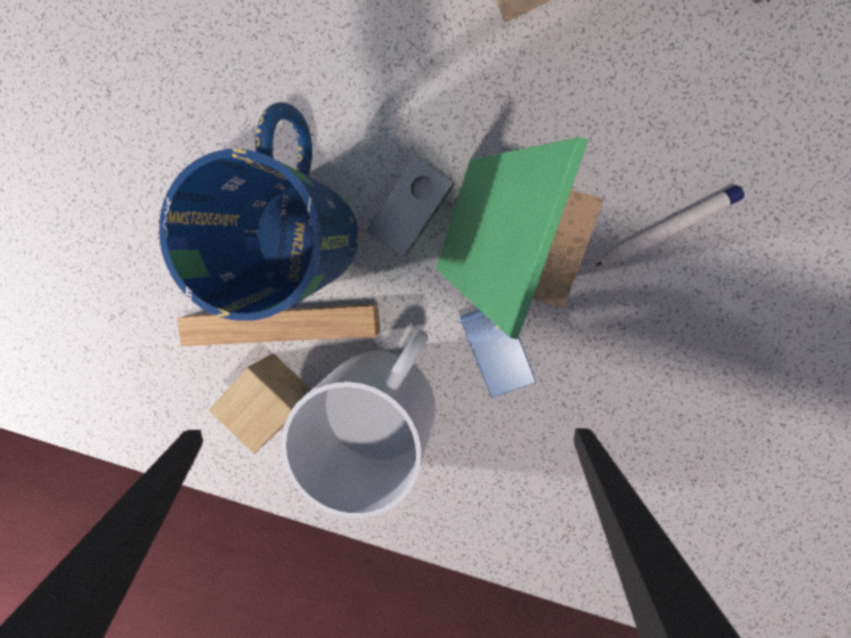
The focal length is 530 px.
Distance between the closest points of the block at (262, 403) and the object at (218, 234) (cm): 5.5cm
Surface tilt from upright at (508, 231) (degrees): 16°
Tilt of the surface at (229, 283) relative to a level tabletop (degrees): 86°
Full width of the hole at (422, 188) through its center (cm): 1.7cm
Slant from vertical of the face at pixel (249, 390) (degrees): 90°
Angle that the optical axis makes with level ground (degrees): 78°
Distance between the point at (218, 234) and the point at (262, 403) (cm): 12.3cm
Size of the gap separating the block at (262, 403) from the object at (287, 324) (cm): 1.2cm
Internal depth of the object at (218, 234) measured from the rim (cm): 10.6cm
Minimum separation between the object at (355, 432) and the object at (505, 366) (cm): 2.8cm
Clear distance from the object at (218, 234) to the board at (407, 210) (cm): 0.8cm
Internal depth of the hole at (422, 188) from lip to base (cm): 1.3cm
